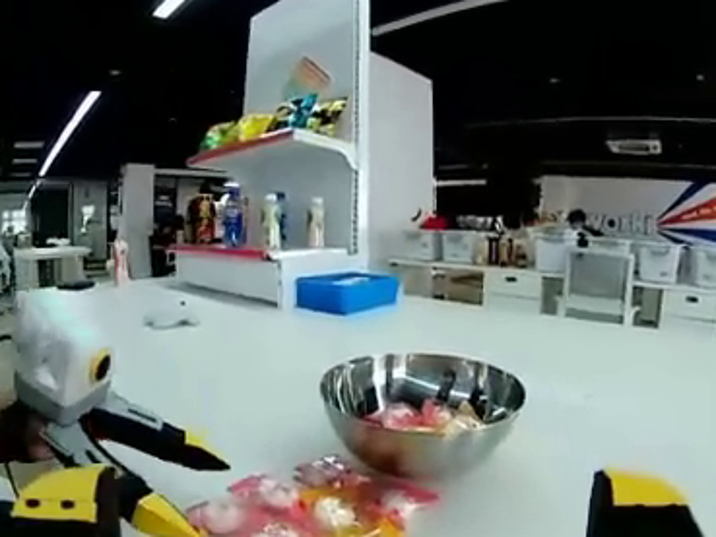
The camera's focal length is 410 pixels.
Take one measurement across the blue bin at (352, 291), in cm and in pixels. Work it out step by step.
True size ~ 30.7 cm
Opposite edges: (297, 292), (396, 292)
Apparent size = 396 - 297 = 99 px
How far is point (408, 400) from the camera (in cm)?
43.0
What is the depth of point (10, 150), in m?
4.871
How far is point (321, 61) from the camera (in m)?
1.451
